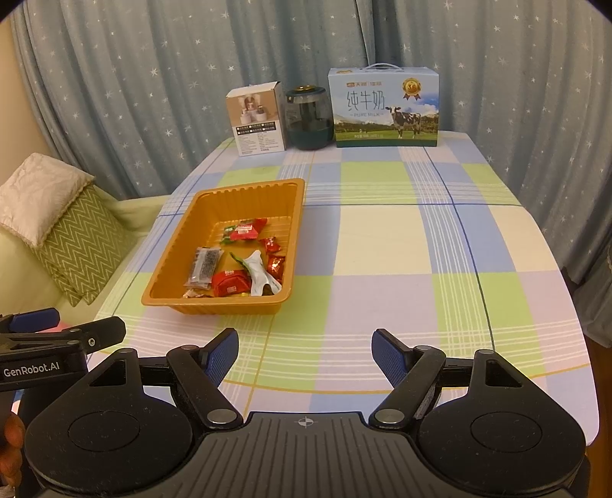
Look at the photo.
The distance from the camera to pixel (265, 363) is 34 cm.
For pixel (219, 158) versus pixel (517, 339), closer to the camera is pixel (517, 339).
The estimated distance from pixel (115, 241) to pixel (102, 269) is 14 cm.
The real-world distance between pixel (517, 339) and pixel (219, 158) is approximately 84 cm.
Depth comparison of pixel (352, 157) and pixel (102, 269): the farther is pixel (102, 269).
From the viewpoint of this photo, pixel (115, 241) is 104 cm away.
The range from the camera to pixel (378, 379) is 30 cm.
